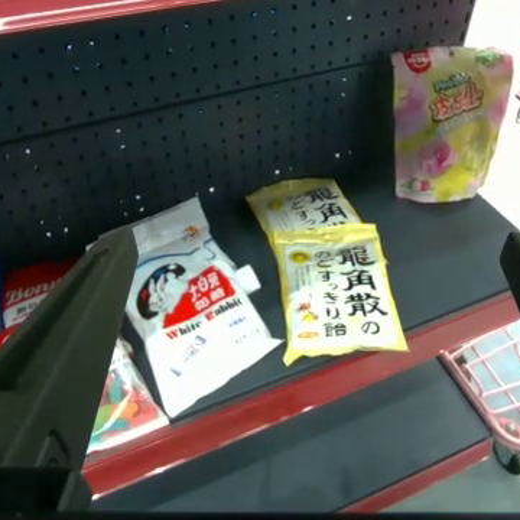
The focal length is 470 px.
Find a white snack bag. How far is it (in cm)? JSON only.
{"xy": [198, 325], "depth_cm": 49.4}
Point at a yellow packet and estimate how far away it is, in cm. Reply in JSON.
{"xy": [337, 296], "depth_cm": 53.2}
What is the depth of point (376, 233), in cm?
61.0
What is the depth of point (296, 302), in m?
0.527
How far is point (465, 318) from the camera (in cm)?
55.8
